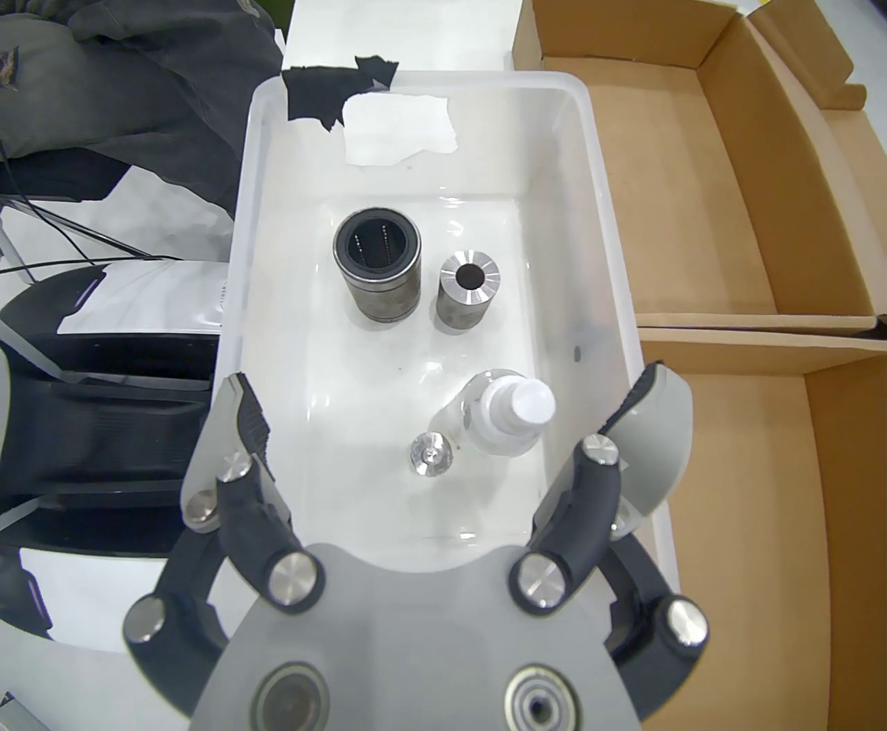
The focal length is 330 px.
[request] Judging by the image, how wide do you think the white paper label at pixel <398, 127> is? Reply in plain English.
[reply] The breadth of the white paper label at pixel <398, 127> is about 44 millimetres.
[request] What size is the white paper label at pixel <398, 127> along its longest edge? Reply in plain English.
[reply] The estimated length of the white paper label at pixel <398, 127> is 72 millimetres.
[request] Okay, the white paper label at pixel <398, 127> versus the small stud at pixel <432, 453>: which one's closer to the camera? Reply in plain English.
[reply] Of the white paper label at pixel <398, 127> and the small stud at pixel <432, 453>, the lower depth value goes to the small stud.
